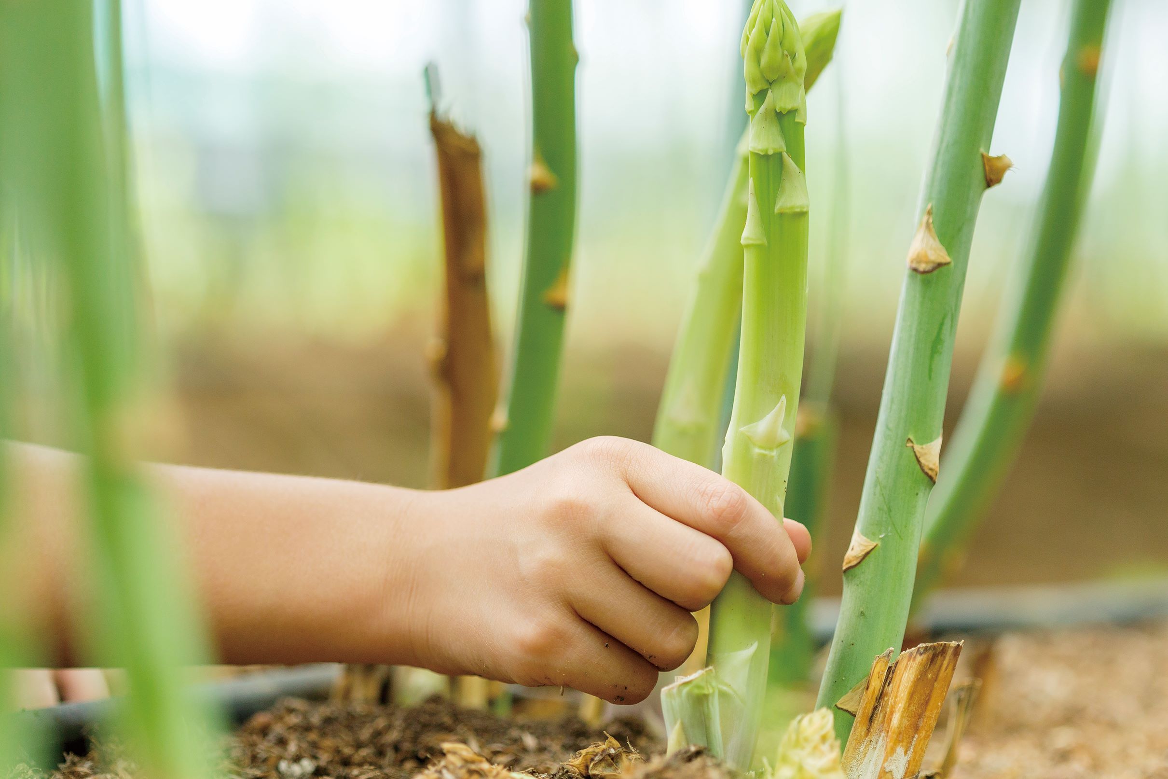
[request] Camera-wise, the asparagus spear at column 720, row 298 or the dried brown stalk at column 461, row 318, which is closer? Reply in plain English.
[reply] Comparing the asparagus spear at column 720, row 298 with the dried brown stalk at column 461, row 318, the nearer to the camera is the asparagus spear.
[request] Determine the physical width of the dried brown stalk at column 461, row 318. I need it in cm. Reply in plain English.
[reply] Edge to edge, the dried brown stalk at column 461, row 318 spans 1.5 cm.
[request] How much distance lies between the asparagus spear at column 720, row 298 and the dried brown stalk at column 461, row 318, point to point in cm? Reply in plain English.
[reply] Measured in 3D, the distance from the asparagus spear at column 720, row 298 to the dried brown stalk at column 461, row 318 is 10.0 cm.
